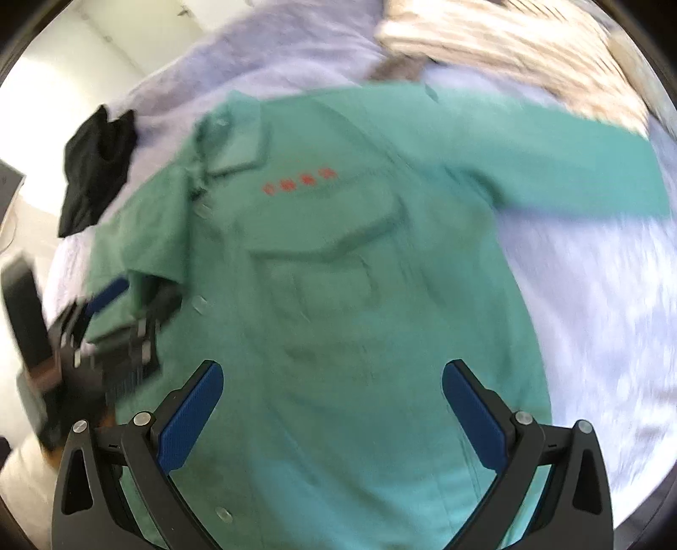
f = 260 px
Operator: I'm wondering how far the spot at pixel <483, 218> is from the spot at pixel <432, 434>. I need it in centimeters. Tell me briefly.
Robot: roughly 16.1 centimetres
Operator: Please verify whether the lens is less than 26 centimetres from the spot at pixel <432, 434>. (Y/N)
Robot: Y
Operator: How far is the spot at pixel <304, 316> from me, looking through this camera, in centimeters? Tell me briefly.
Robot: Depth: 18.7 centimetres.
